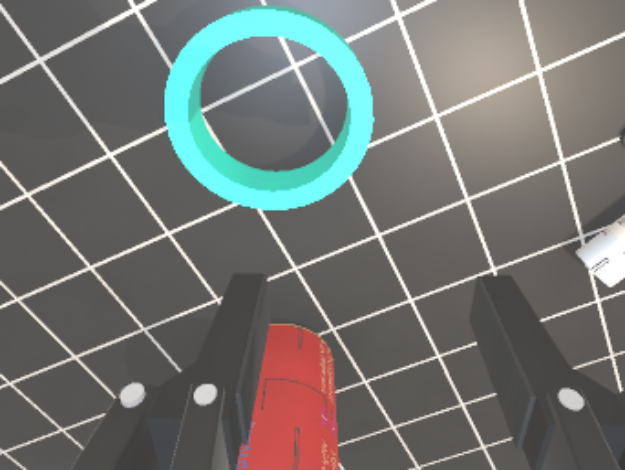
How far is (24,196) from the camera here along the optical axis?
0.820ft

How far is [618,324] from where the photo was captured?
0.994ft

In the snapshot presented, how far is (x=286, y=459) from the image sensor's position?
0.741 feet

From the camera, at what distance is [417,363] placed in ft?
1.059

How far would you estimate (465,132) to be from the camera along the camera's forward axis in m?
0.227

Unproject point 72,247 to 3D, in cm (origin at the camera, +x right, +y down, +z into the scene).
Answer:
(-14.1, 0.3, 26.9)

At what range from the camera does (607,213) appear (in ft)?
0.834

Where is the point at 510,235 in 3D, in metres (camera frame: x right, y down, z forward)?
(0.121, -0.004, 0.263)

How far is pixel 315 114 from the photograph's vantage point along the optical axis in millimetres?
222

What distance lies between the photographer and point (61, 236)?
26.5cm

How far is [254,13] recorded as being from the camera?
17.3cm
